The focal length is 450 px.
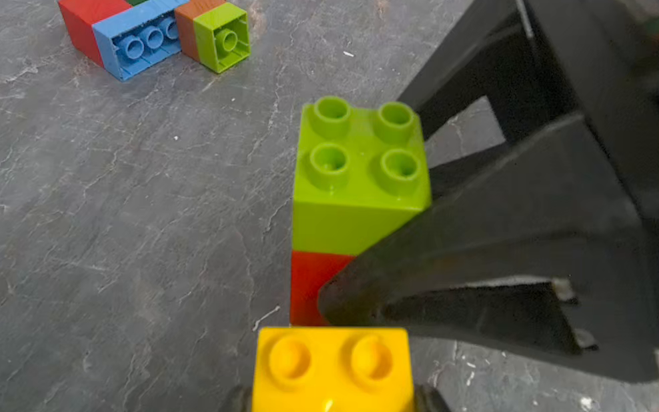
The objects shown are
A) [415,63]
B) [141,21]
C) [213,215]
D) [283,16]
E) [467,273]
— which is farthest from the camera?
[283,16]

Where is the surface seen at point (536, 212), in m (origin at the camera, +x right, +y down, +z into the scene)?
(0.035, 0.001, 0.076)

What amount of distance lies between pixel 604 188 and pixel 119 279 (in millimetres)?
203

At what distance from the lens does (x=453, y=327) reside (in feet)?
0.391

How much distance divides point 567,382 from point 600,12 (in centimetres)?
16.3

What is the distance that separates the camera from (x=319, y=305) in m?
0.124

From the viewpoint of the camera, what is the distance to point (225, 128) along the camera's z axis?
27.7 centimetres

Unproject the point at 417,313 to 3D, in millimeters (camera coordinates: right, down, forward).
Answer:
(23, 26, 121)

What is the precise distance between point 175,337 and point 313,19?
26.1 centimetres

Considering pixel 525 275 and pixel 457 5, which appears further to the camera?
pixel 457 5

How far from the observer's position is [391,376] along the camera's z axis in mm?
91

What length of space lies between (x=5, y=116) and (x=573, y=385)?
333 millimetres

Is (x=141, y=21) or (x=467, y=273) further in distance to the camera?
(x=141, y=21)

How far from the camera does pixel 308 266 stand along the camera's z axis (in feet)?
0.384

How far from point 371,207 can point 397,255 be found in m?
0.012

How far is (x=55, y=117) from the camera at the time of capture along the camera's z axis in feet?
0.892

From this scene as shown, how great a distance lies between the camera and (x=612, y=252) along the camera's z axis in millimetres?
72

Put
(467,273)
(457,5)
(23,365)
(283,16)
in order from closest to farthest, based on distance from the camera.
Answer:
(467,273) → (23,365) → (283,16) → (457,5)

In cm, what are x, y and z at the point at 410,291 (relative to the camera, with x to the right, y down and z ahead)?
(1.9, 1.8, 10.4)

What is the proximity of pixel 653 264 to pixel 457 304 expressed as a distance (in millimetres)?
53

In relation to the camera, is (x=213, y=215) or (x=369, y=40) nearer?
(x=213, y=215)

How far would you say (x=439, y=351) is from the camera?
0.670 feet

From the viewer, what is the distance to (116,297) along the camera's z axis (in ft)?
0.679
